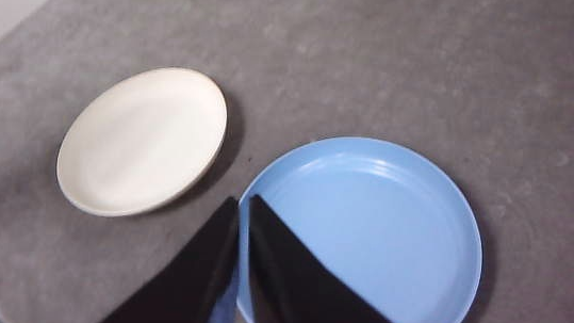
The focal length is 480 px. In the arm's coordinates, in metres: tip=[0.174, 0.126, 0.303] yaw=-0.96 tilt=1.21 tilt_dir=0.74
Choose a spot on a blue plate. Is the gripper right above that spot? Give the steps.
Blue plate: at (366, 237)
Going straight down, the gripper lands: below the picture
Gap right in the picture: about 0.018 m
Gap up in the picture: about 0.144 m
Picture right, in the arm's axes = (cos(yaw), sin(yaw)) = (cos(-0.96), sin(-0.96)) = (0.574, -0.819)
Picture up, in the arm's axes = (-sin(yaw), cos(yaw)) = (0.819, 0.574)
Move = gap right * picture right + gap up * picture up = 0.018 * (0.574, -0.819) + 0.144 * (0.819, 0.574) = (0.128, 0.068) m
Goal = tip + move = (0.174, 0.126) + (0.128, 0.068) = (0.302, 0.194) m
Length of the move = sqrt(0.128^2 + 0.068^2) = 0.145 m
Lined up (within 0.02 m)? 0.145 >= 0.02, so no
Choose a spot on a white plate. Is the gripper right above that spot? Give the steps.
White plate: at (142, 142)
Going straight down, the gripper lands: below the picture
Gap right in the picture: about -0.209 m
Gap up in the picture: about 0.296 m
Picture right, in the arm's axes = (cos(yaw), sin(yaw)) = (cos(-0.96), sin(-0.96)) = (0.574, -0.819)
Picture up, in the arm's axes = (-sin(yaw), cos(yaw)) = (0.819, 0.574)
Move = gap right * picture right + gap up * picture up = -0.209 * (0.574, -0.819) + 0.296 * (0.819, 0.574) = (0.122, 0.341) m
Goal = tip + move = (0.174, 0.126) + (0.122, 0.341) = (0.296, 0.467) m
Length of the move = sqrt(0.122^2 + 0.341^2) = 0.362 m
Lined up (within 0.02 m)? 0.362 >= 0.02, so no
